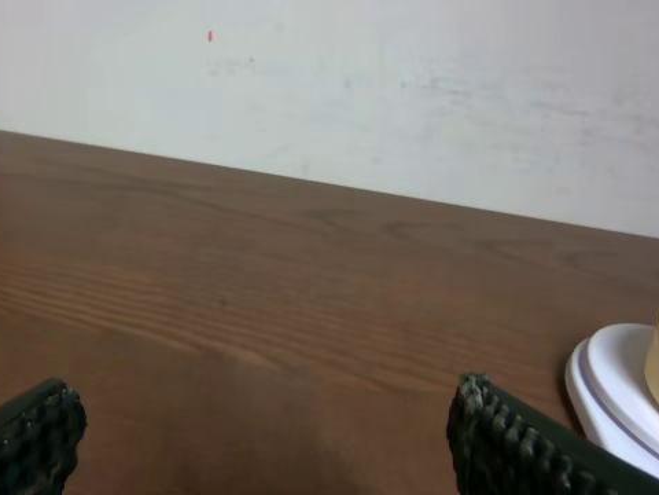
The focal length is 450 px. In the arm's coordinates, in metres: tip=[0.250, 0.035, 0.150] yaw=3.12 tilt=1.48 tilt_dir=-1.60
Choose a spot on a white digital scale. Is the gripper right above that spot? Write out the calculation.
White digital scale: pixel (628, 425)
Spot straight below the gripper: below the image
Gap right in the image ≈ 0.235 m
Gap up in the image ≈ 0.112 m
Image right, in the arm's axes = (cos(yaw), sin(yaw)) = (cos(3.12), sin(3.12)) = (-1.000, 0.022)
Image up, in the arm's axes = (-sin(yaw), cos(yaw)) = (-0.022, -1.000)
Move = gap right × image right + gap up × image up = 0.235 × (-1.000, 0.022) + 0.112 × (-0.022, -1.000) = (-0.237, -0.107) m
New position = tip + move = (0.250, 0.035) + (-0.237, -0.107) = (0.013, -0.072) m
Length of the move = √((-0.237)² + (-0.107)²) = 0.260 m
Lined up (within 0.02 m)? 0.260 ≥ 0.02, so no
